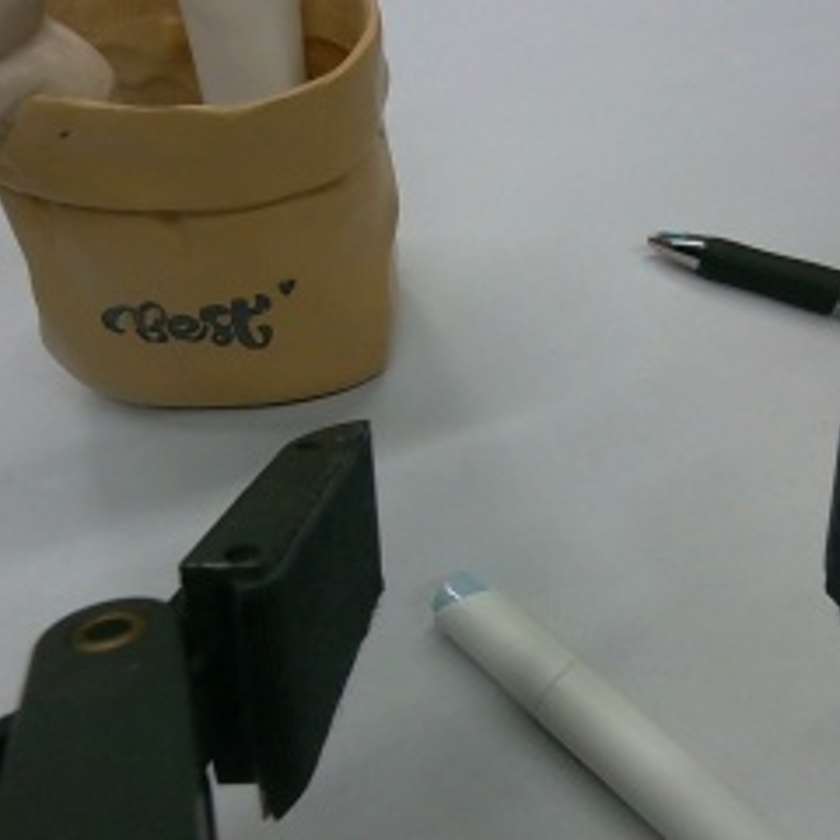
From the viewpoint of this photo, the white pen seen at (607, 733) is 13 cm away.
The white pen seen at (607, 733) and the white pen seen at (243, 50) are 15 cm apart.
